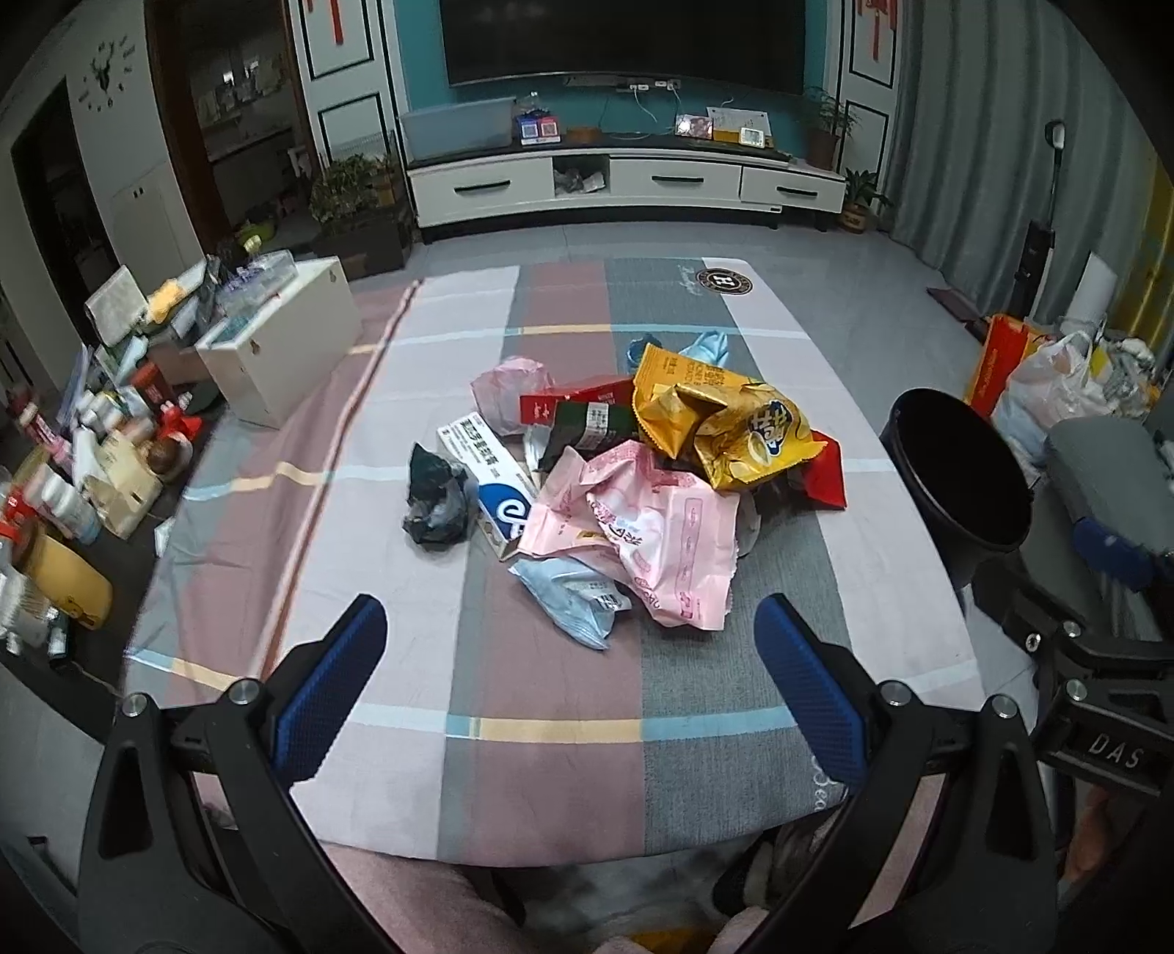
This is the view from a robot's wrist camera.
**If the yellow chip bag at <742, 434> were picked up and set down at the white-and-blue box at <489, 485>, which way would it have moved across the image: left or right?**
Left.

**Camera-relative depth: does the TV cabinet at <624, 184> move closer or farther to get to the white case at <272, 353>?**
Closer.

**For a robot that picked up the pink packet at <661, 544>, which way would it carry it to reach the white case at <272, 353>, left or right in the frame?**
Left.

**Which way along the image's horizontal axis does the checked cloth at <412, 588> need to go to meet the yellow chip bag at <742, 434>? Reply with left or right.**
Right.

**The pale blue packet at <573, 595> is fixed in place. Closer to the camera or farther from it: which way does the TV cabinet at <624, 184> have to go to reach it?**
Closer.

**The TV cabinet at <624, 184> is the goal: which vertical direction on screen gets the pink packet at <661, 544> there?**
Up.

